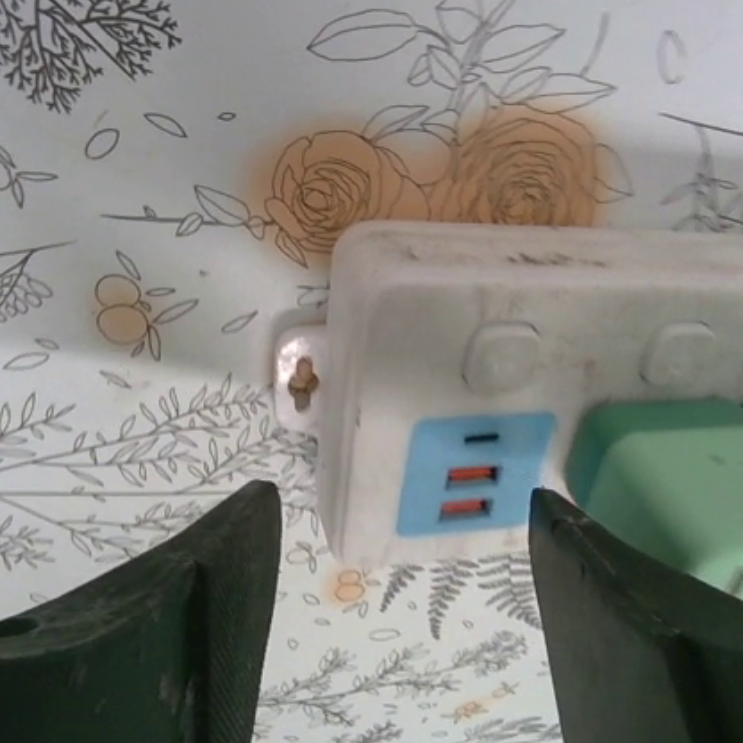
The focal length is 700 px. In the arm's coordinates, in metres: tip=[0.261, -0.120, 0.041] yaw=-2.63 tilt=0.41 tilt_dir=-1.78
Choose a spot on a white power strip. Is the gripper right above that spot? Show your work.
White power strip: pixel (477, 333)
Spot straight below the gripper: (395, 482)
Offset right in the picture ≈ 0.016 m
Offset up in the picture ≈ 0.035 m
Picture right, in the arm's axes = (cos(yaw), sin(yaw)) = (cos(-2.63), sin(-2.63)) = (-0.872, -0.490)
Picture up, in the arm's axes = (-sin(yaw), cos(yaw)) = (0.490, -0.872)
Move = offset right × picture right + offset up × picture up = 0.016 × (-0.872, -0.490) + 0.035 × (0.490, -0.872) = (0.003, -0.038) m
New position = tip + move = (0.261, -0.120) + (0.003, -0.038) = (0.264, -0.158) m
Length of the move = √(0.003² + (-0.038)²) = 0.038 m
Lined up (within 0.02 m)? 0.038 ≥ 0.02, so no
